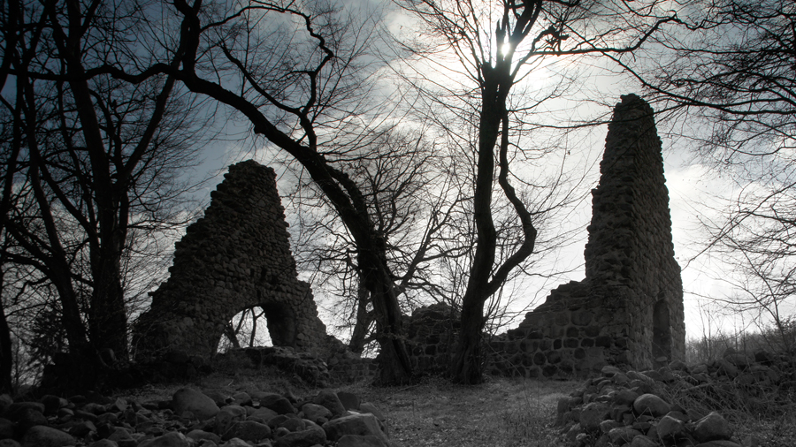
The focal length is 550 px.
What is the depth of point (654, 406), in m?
3.617
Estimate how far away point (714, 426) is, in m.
3.029
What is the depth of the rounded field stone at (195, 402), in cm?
410.2
